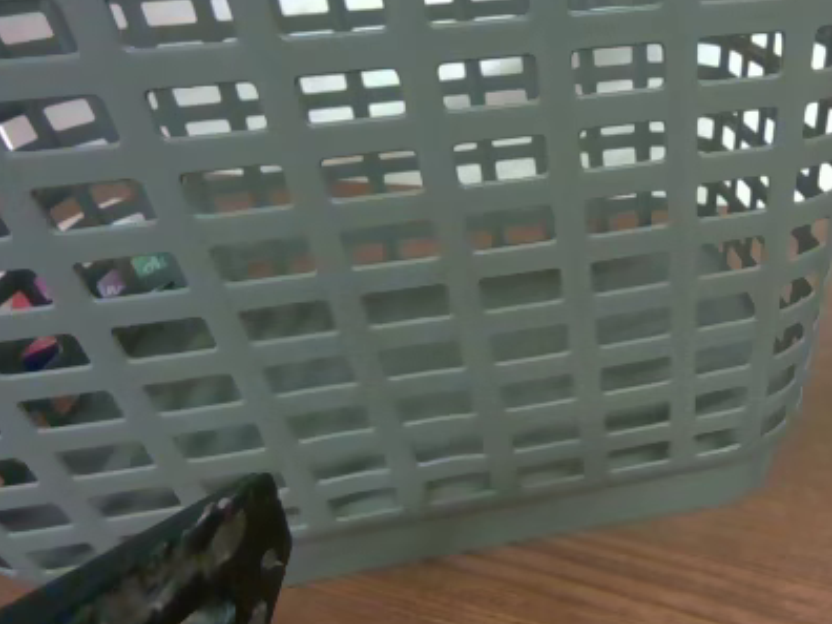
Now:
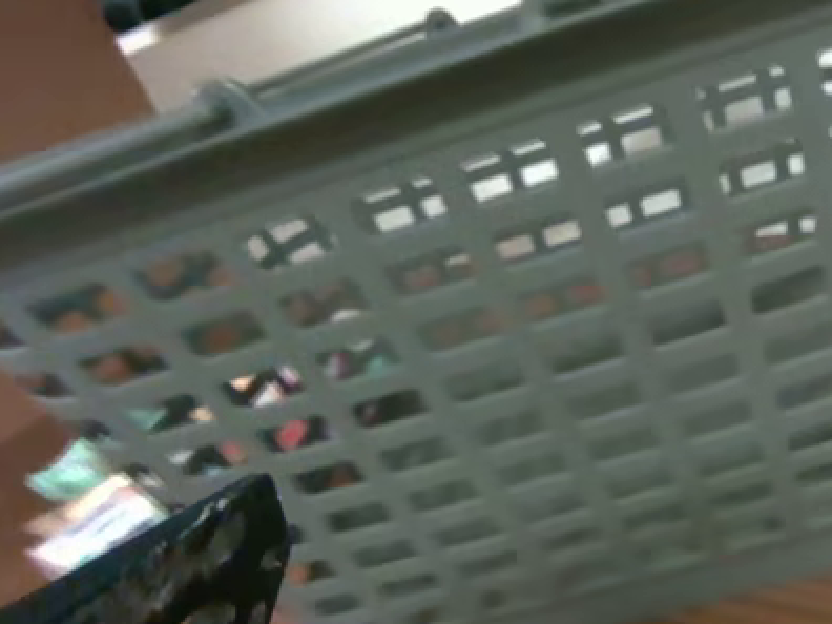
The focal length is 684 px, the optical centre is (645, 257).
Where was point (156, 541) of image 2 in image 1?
on the gripper
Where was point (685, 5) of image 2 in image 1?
out of view
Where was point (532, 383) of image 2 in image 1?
[326, 267]
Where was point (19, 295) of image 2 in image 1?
out of view
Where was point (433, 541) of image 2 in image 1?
[177, 445]
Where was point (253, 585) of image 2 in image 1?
on the gripper
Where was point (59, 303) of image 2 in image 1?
out of view
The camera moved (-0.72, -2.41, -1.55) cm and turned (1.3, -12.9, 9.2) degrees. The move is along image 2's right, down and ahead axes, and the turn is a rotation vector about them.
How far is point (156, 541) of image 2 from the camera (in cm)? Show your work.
Match in image 1: it moves with the camera, so can't triangulate
Depth by eye ≈ 7.2 cm
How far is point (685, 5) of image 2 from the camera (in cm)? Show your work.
Match in image 1: out of view, so can't triangulate
Depth by eye ≈ 17.8 cm
